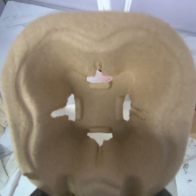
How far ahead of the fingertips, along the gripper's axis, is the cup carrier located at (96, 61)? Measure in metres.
0.007 metres.

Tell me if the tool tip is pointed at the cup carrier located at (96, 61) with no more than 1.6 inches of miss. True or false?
False.

